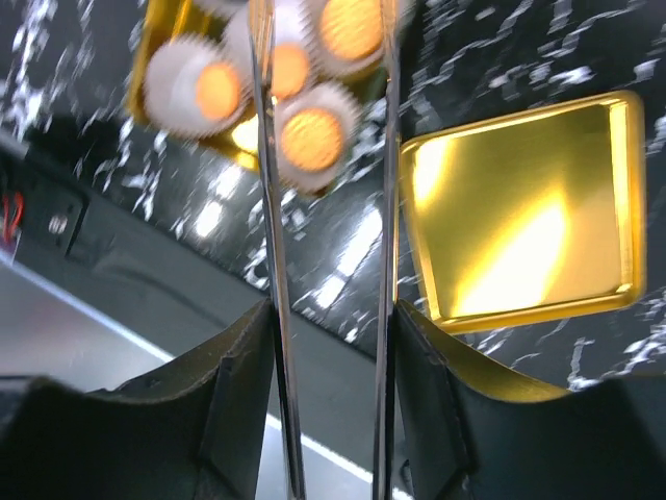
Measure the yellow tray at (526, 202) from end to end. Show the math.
Real size ≈ 18.6 cm
Opposite edges: (411, 239), (644, 194)
Size in the image = sqrt((644 - 411)^2 + (239 - 194)^2) = 237 px
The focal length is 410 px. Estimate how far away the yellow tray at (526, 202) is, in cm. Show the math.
Depth = focal length * real size / size in the image = 410 * 18.6 / 237 = 32.2 cm
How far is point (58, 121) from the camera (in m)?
0.368
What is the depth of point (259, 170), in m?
0.348
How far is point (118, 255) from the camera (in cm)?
39.9
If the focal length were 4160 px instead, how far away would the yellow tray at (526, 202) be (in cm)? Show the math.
Depth = focal length * real size / size in the image = 4160 * 18.6 / 237 = 326.5 cm
